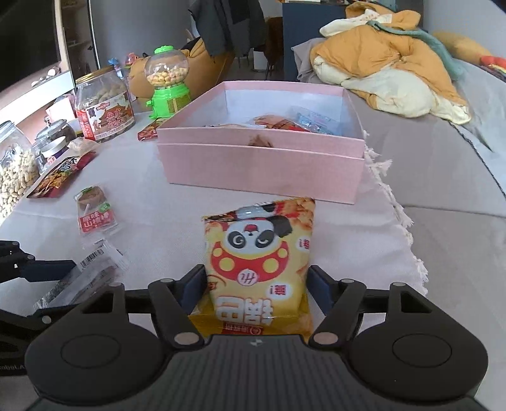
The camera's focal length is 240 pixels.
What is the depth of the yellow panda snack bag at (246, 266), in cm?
12.0
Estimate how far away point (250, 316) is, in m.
0.107
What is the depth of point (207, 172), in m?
0.227
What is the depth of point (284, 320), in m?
0.105
